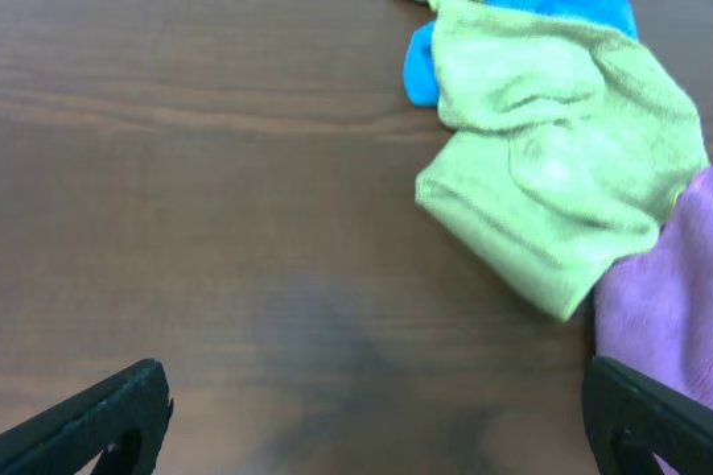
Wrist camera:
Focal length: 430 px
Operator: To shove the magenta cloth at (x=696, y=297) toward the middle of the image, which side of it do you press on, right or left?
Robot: Right.
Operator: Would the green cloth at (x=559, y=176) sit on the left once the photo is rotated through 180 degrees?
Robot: Yes.
